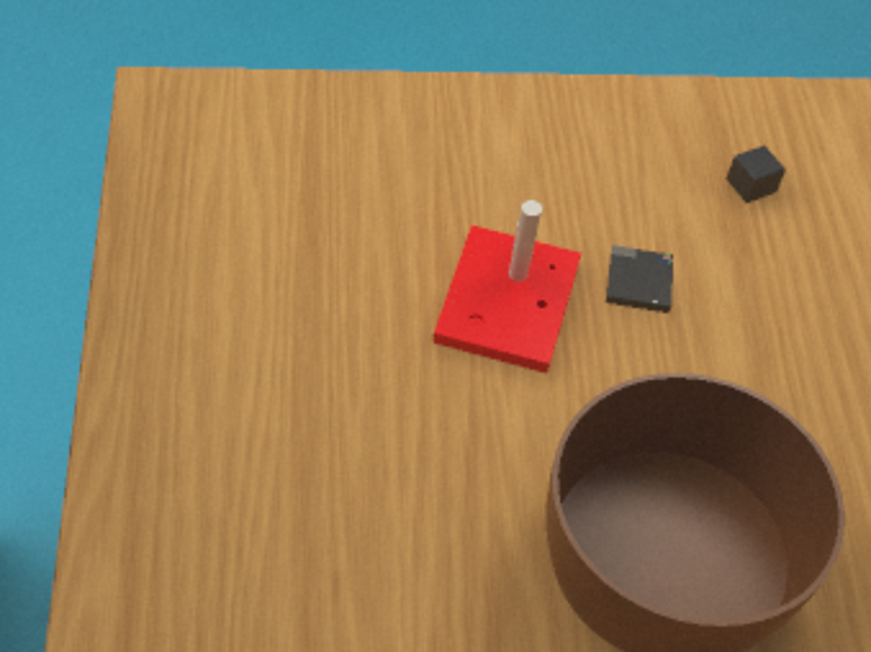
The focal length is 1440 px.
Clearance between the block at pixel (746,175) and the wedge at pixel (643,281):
7.5 centimeters
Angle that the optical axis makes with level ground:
53 degrees
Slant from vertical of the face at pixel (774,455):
6 degrees
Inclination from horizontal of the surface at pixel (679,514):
0 degrees
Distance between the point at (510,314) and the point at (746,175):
21.0 centimeters
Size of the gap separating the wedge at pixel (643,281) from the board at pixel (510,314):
2.1 centimeters
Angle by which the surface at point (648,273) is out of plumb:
81 degrees
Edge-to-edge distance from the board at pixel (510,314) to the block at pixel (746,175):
13.6 centimeters
